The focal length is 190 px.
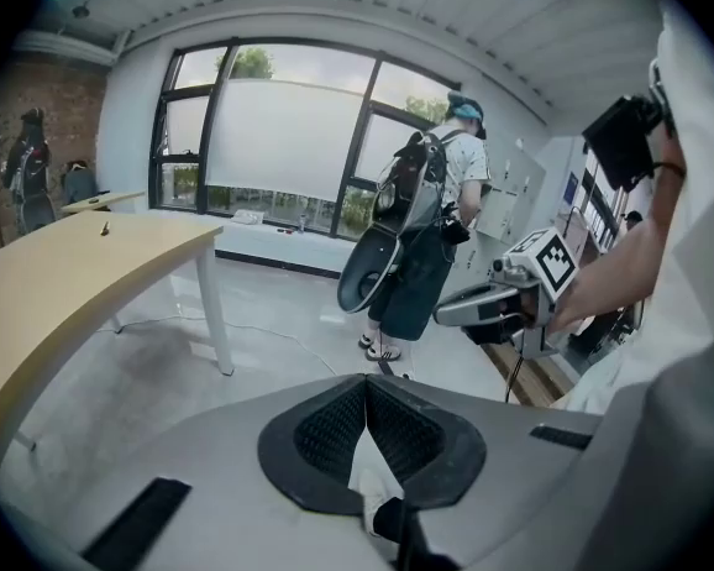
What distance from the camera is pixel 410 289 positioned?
859 millimetres

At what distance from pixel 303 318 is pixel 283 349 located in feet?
1.059

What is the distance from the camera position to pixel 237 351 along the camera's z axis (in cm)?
91.5

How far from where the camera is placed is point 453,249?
744mm

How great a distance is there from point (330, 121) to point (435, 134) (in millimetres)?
1529

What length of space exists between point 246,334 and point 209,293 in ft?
1.882

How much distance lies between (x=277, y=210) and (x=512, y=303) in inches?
87.74

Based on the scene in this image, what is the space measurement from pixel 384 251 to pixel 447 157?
18.39 inches

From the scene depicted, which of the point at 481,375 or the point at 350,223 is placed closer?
the point at 481,375

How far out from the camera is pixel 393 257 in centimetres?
68.5

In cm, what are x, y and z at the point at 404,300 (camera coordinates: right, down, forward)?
(23.5, 7.6, 89.7)

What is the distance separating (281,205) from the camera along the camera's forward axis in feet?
6.250

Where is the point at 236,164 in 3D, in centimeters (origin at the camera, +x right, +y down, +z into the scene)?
(-132.0, -132.3, 163.1)

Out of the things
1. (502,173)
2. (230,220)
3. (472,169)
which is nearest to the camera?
(472,169)

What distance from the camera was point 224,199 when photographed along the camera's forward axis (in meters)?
1.802

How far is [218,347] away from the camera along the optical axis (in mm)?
689

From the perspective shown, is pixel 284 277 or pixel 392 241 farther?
pixel 284 277

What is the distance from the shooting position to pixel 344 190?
185.0 centimetres

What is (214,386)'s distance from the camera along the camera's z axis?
697 millimetres

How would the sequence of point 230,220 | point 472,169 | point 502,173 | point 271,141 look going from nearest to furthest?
point 472,169 < point 502,173 < point 271,141 < point 230,220

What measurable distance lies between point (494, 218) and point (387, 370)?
143.3 centimetres

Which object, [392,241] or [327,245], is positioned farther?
[327,245]

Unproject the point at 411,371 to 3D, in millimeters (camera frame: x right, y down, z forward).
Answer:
(358, 561, 1120)
